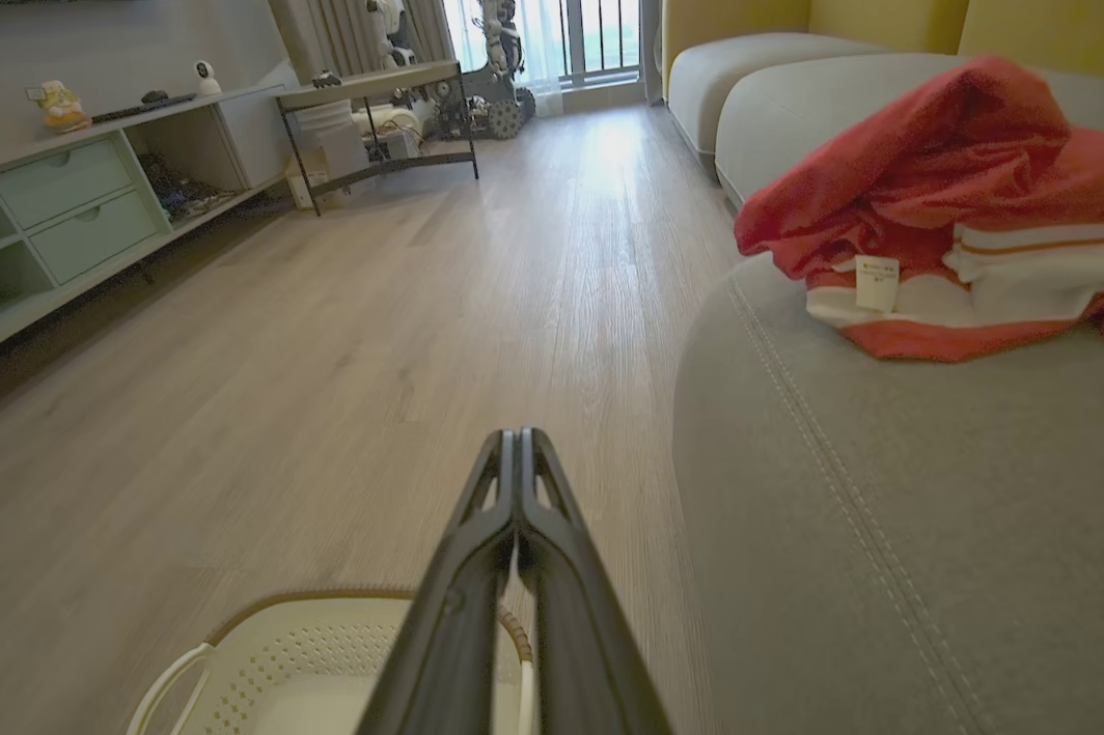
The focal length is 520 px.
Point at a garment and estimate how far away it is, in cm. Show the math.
Position in the image: (967, 163)
Edge pixels: (944, 73), (971, 356)
Apparent size = √((971 - 944)² + (356 - 73)²) = 284 px
Real size ≈ 14.2 cm
Distance = focal length × real size / apparent size = 520 × 14.2 / 284 = 26.0 cm
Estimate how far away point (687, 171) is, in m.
1.91
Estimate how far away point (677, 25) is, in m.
2.48
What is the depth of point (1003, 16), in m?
1.12
